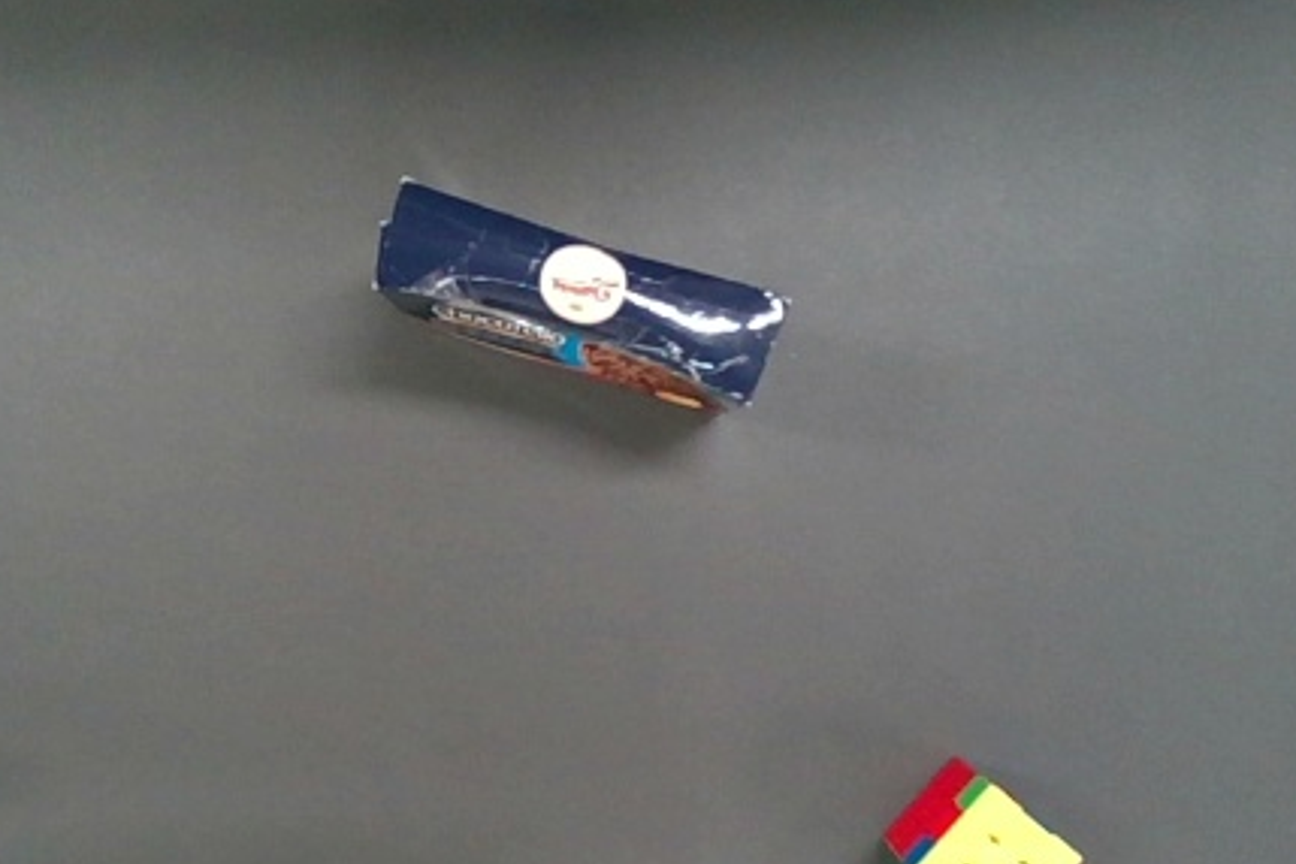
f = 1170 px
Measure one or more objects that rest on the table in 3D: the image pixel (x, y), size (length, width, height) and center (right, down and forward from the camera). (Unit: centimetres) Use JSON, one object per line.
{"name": "blue snack package", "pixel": [669, 333], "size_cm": [15.0, 4.5, 12.8], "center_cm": [-3.1, -4.8, 51.2]}

